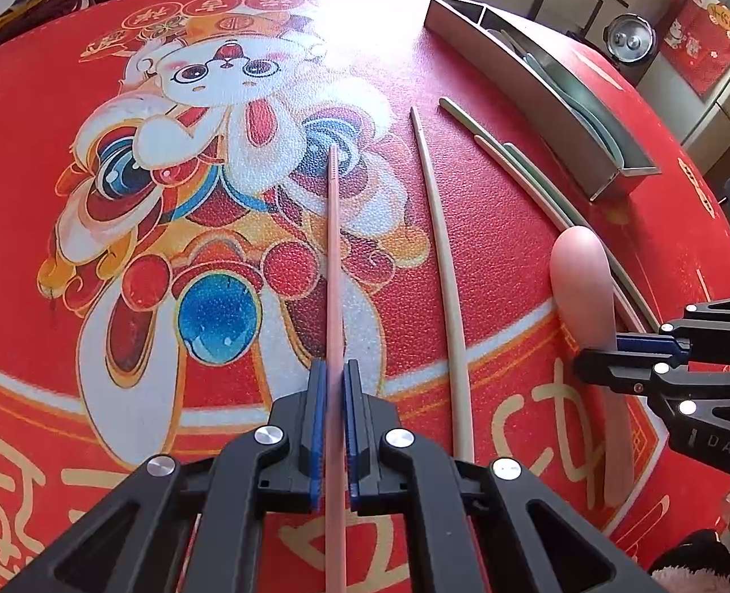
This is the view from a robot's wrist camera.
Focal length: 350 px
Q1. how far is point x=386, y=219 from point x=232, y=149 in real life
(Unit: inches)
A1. 3.6 in.

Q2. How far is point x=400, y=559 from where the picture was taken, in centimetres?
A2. 10.6 cm.

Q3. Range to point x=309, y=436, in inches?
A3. 3.2 in.

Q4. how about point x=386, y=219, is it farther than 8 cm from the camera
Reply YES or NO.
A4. YES.

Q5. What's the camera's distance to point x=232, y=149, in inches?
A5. 6.7 in.

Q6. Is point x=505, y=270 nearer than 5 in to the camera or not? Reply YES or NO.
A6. NO.

